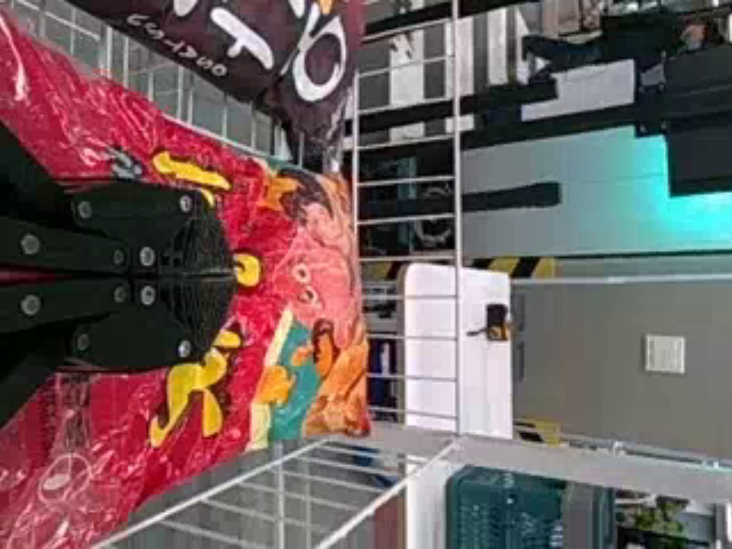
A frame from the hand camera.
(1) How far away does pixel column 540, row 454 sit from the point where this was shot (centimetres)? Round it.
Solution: around 28 centimetres
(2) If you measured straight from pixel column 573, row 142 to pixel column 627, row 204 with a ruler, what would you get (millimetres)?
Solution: around 299 millimetres
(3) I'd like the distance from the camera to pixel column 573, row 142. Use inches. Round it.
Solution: around 69 inches
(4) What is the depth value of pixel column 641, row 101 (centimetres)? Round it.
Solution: around 100 centimetres
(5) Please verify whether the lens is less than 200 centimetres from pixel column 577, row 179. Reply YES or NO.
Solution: YES
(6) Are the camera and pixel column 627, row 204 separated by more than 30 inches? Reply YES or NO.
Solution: YES
